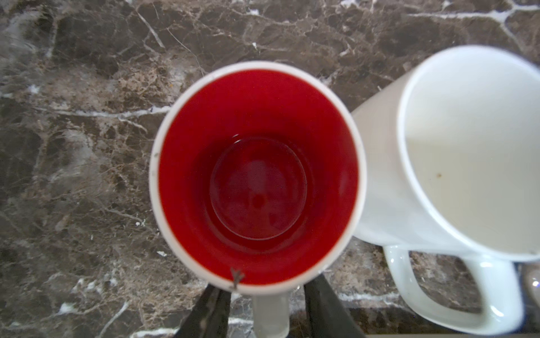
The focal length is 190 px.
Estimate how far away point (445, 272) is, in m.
0.151
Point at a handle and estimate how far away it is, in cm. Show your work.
Location: (270, 306)
Endpoints: (253, 316), (288, 315)
Apparent size = sqrt((288 - 253)^2 + (316 - 315)^2) = 35 px
Actual size: about 1.4 cm
Depth = focal length * actual size / apparent size = 190 * 1.4 / 35 = 7.6 cm
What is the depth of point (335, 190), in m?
0.095
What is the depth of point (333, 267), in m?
0.146
